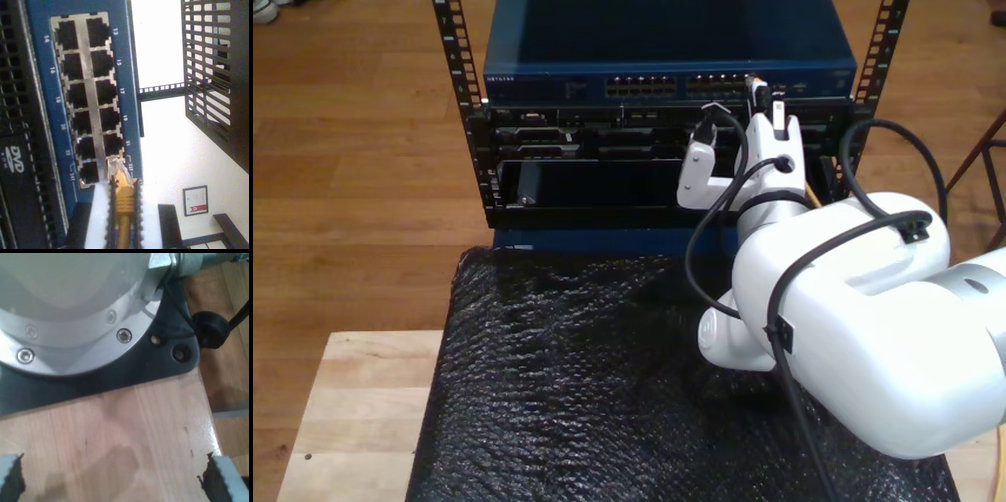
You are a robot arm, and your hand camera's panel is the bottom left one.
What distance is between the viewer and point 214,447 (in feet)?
0.630

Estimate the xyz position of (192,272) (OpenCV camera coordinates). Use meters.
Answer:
(0.036, -0.056, 0.171)

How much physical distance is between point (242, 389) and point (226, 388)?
5.5cm

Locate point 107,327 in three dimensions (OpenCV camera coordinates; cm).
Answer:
(-0.9, -2.7, 17.0)

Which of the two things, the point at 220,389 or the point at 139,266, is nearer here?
the point at 139,266

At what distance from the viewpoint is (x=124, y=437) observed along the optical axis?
0.184 m

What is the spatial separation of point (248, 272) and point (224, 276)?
9.4cm

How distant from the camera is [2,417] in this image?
0.574 ft

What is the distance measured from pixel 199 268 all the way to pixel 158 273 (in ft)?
0.088

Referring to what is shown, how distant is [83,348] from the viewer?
0.171 meters

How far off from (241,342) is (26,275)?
103.8 cm

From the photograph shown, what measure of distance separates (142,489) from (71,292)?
0.387ft

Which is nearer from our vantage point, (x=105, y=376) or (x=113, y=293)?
(x=113, y=293)

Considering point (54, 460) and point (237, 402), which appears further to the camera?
point (237, 402)

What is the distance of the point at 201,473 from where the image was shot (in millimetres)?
188

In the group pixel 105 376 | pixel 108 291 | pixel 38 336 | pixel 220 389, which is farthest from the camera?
pixel 220 389

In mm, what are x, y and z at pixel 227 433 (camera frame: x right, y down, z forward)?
(321, 175, 989)

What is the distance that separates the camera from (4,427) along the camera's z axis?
17.5cm

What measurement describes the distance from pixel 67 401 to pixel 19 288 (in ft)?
0.267

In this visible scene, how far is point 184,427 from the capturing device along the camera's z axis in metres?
0.191

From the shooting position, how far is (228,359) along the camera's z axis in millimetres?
1039

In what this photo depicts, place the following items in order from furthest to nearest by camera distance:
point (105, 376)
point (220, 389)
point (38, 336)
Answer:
1. point (220, 389)
2. point (105, 376)
3. point (38, 336)

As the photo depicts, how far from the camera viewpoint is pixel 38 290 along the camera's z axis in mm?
115
